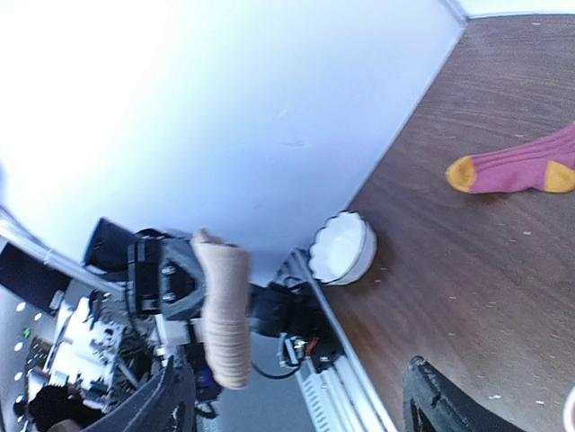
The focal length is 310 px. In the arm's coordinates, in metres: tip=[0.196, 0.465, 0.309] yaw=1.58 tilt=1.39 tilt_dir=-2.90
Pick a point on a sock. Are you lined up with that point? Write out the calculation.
Sock: at (542, 164)
Where the gripper would land, going straight down: (520, 400)
Offset right in the image ~ 0.162 m
Offset up in the image ~ 0.229 m
Image right, in the arm's axes = (cos(yaw), sin(yaw)) = (cos(1.58), sin(1.58)) = (-0.009, 1.000)
Image up, in the arm's axes = (-sin(yaw), cos(yaw)) = (-1.000, -0.009)
Move = offset right * image right + offset up * image up = 0.162 * (-0.009, 1.000) + 0.229 * (-1.000, -0.009) = (-0.230, 0.160) m
Goal = tip + move = (0.196, 0.465) + (-0.230, 0.160) = (-0.034, 0.625) m
Length of the move = sqrt((-0.230)**2 + 0.160**2) = 0.280 m
Lined up (within 0.02 m)? 0.280 >= 0.02, so no
